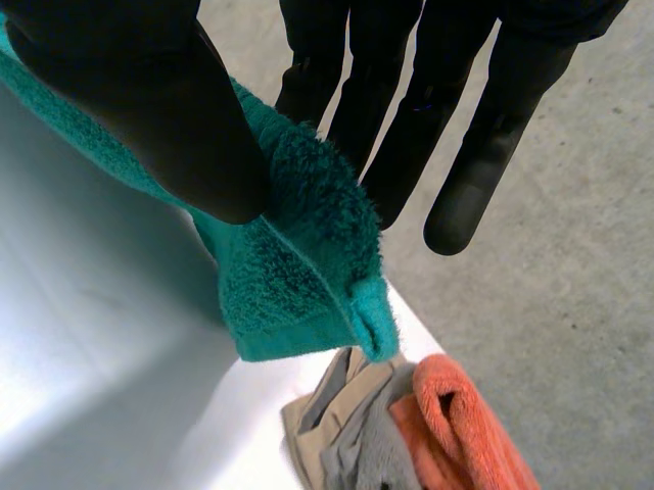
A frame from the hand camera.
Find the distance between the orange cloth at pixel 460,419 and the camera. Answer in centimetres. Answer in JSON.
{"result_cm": 31.1}
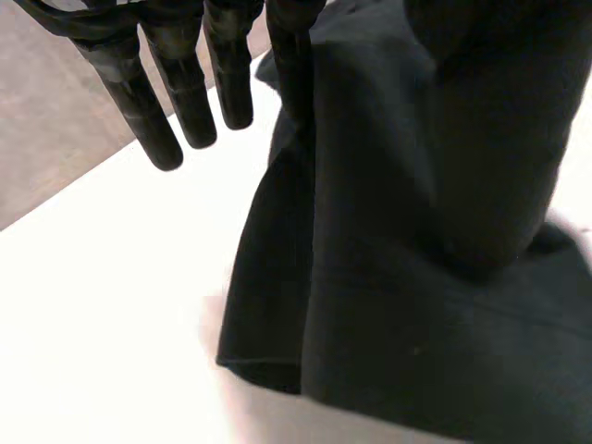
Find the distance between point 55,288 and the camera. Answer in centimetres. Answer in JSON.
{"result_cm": 38.0}
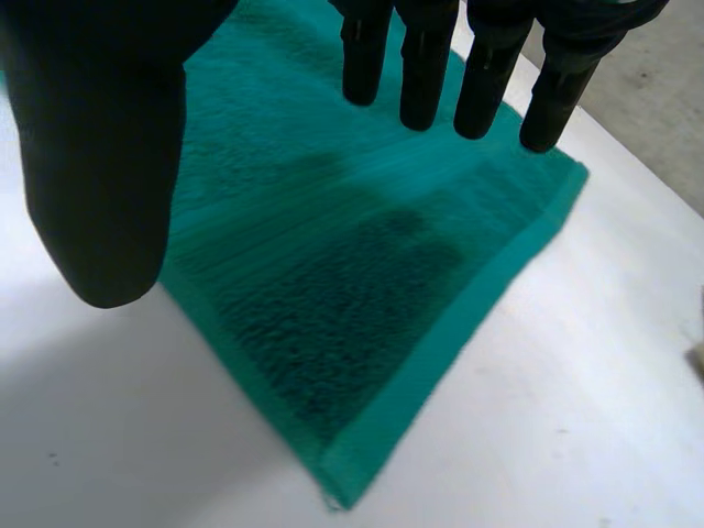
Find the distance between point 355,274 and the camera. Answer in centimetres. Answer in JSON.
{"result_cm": 18.2}
